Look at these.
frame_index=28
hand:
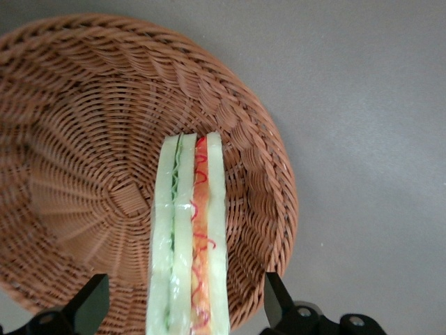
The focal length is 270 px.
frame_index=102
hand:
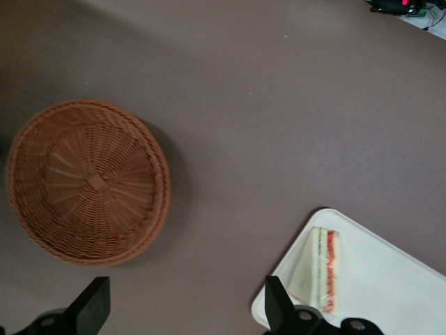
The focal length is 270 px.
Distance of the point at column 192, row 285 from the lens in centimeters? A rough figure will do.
52
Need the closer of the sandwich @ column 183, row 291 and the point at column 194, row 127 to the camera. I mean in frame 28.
sandwich @ column 183, row 291
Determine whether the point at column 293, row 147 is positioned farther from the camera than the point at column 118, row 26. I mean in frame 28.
Yes
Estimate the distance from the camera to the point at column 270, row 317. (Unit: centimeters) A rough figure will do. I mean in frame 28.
13
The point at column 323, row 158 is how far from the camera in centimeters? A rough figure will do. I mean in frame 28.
23
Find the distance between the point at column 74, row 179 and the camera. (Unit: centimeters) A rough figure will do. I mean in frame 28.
25
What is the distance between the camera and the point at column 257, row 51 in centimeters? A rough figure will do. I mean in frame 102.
47
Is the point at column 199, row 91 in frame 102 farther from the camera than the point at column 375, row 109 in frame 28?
Yes
